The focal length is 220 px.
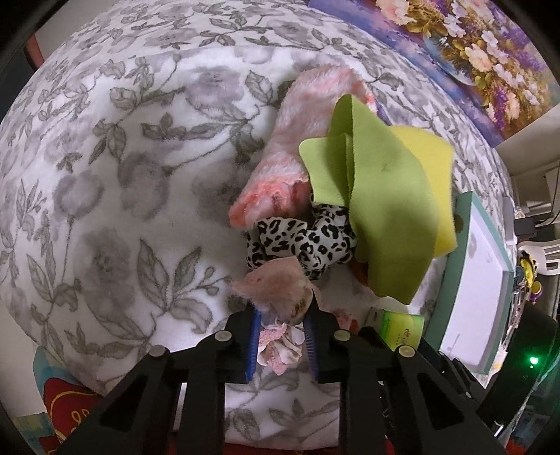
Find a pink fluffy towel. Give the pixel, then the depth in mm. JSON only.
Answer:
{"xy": [294, 155], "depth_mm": 125}

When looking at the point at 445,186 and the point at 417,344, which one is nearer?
the point at 445,186

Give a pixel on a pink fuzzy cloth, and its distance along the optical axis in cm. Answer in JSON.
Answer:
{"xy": [277, 289], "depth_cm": 10.1}

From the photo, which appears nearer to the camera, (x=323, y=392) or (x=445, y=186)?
(x=445, y=186)

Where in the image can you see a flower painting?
[473, 53]

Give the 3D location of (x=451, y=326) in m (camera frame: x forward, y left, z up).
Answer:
(0.206, -0.235, -0.117)

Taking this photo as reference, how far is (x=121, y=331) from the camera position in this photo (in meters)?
0.125

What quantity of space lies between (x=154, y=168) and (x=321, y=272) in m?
0.149

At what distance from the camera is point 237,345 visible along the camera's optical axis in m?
0.077

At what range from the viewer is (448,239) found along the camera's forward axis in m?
0.126

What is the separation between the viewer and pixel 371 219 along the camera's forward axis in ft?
0.382

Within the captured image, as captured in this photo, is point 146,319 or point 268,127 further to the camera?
point 268,127

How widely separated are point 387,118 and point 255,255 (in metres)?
0.170

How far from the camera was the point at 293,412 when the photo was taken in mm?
149

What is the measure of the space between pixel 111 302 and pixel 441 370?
288mm

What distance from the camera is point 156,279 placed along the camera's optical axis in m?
0.139

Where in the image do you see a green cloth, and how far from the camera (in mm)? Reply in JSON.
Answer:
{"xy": [385, 210], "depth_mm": 114}

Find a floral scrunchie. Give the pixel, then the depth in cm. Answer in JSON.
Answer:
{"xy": [280, 345], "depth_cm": 13.0}

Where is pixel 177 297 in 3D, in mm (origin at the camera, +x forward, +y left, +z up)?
(141, 74, -42)

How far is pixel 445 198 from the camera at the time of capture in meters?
0.123

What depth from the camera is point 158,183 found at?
0.145m

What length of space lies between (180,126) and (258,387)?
229 mm

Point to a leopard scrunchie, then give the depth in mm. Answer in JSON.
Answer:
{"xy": [301, 240], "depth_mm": 121}
